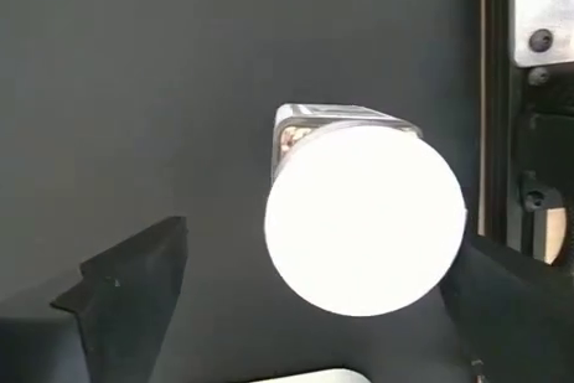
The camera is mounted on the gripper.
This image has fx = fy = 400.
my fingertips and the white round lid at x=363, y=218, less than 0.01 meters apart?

No.

